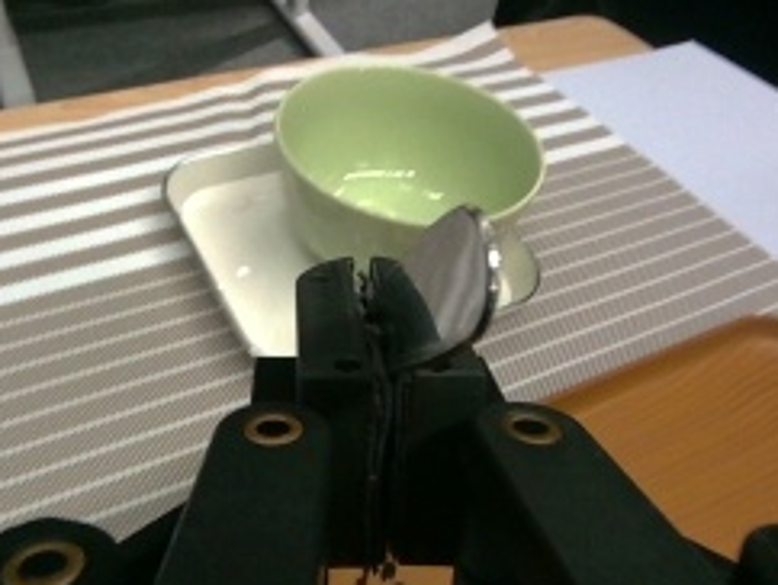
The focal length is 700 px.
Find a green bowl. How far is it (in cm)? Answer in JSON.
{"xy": [403, 143], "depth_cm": 36.1}
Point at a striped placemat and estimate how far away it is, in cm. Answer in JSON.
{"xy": [36, 361], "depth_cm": 28.9}
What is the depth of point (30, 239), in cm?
33.8
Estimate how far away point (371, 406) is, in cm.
7.9
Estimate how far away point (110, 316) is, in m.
0.309
